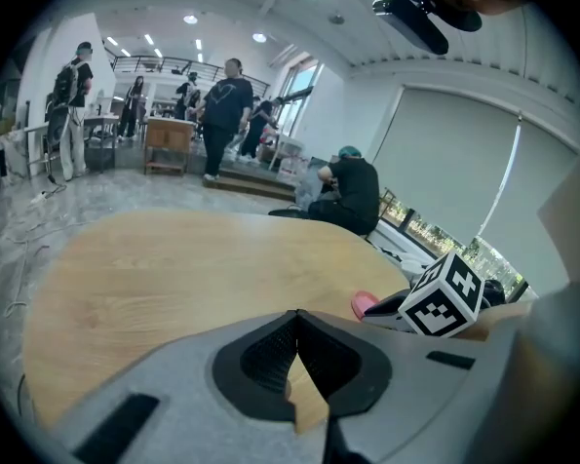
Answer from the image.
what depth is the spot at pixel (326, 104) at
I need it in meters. Approx. 2.499 m
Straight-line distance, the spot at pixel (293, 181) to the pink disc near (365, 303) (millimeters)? Approx. 2554 mm
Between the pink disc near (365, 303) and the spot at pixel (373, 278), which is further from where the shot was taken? The spot at pixel (373, 278)
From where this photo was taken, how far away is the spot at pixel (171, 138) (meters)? Approx. 1.374 m
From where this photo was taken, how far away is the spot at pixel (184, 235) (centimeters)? Approx. 27.7 cm
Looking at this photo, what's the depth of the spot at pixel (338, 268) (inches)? Approx. 15.1 in
